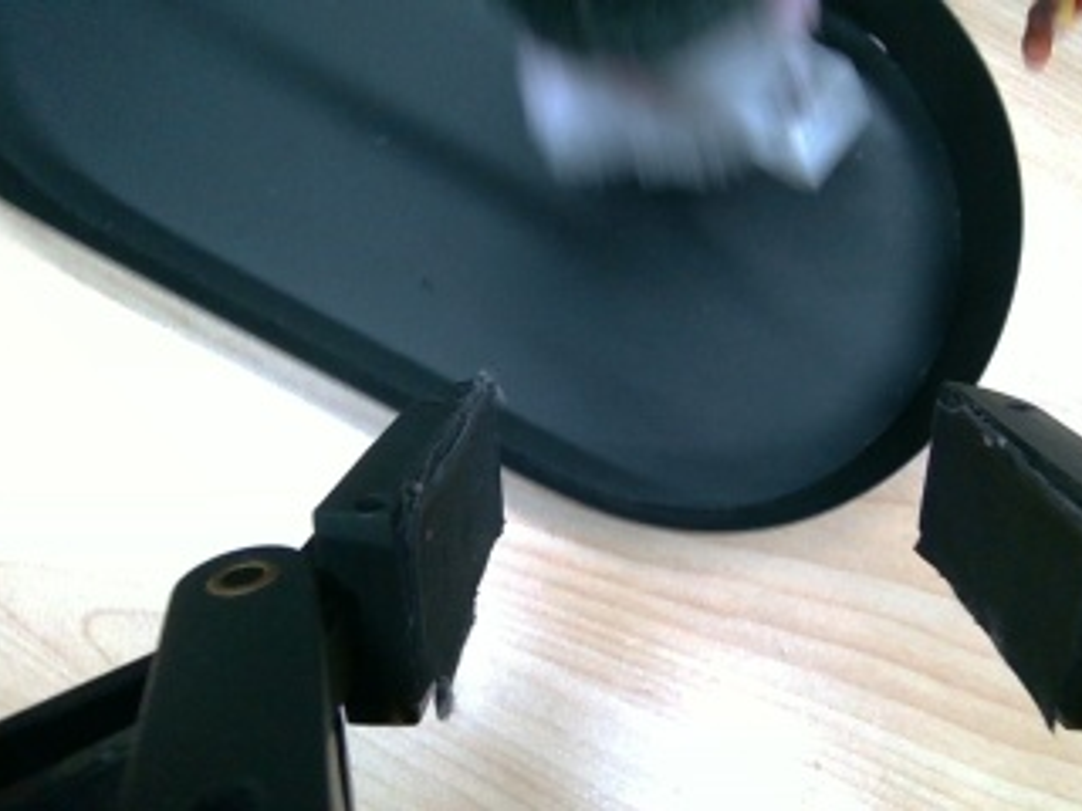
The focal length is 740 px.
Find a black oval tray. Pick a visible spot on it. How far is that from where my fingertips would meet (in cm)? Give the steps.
Where the fingertips would meet: at (708, 461), depth ≈ 11.2 cm
Black oval tray: at (275, 146), depth ≈ 19.4 cm
Ahead = object depth - fingertip depth = 19.4 - 11.2 = 8.2 cm
Right of the fingertips ≈ -10.9 cm
Down from the fingertips ≈ -7.8 cm
Distance = √(ahead² + right² + down²) = √(8.2² + (-10.9)² + (-7.8)²) = 15.7 cm
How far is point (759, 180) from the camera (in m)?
0.204
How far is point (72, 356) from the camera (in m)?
0.194
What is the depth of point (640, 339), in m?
0.202
